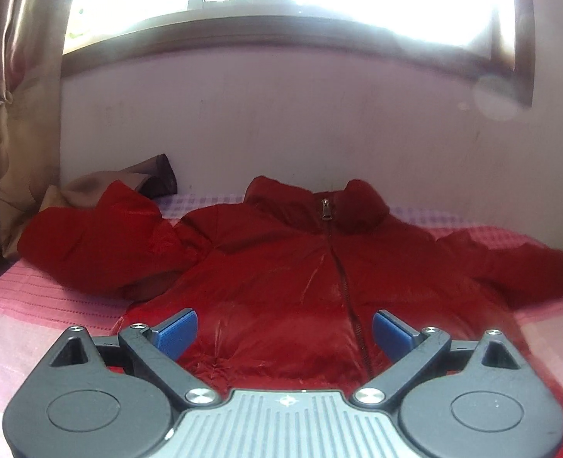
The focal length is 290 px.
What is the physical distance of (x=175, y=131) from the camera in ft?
1.811

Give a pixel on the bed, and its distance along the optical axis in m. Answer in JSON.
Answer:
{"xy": [38, 306], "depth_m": 0.283}

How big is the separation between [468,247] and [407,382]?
0.464 meters

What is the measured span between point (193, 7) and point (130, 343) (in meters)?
0.710

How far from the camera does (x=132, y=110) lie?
54.5 centimetres

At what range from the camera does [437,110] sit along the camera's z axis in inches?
18.39

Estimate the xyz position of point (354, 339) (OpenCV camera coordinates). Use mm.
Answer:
(66, 99, 246)

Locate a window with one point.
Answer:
[290, 8]

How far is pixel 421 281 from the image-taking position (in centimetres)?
32.9

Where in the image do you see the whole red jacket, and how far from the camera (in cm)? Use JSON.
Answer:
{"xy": [290, 264], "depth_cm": 35.4}

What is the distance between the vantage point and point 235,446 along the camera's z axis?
0.143 ft

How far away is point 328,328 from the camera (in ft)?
0.843

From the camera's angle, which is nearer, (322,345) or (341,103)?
(322,345)

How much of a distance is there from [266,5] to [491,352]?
62.2 cm

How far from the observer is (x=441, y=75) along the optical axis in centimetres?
44.2

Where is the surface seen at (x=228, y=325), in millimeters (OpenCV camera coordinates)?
(-47, 85, 249)

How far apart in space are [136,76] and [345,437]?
677 mm

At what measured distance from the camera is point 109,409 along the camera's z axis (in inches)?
1.90

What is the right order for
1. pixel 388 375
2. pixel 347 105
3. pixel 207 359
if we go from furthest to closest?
pixel 347 105, pixel 207 359, pixel 388 375

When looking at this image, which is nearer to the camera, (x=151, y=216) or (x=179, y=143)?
(x=151, y=216)

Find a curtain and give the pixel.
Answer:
[17, 102]
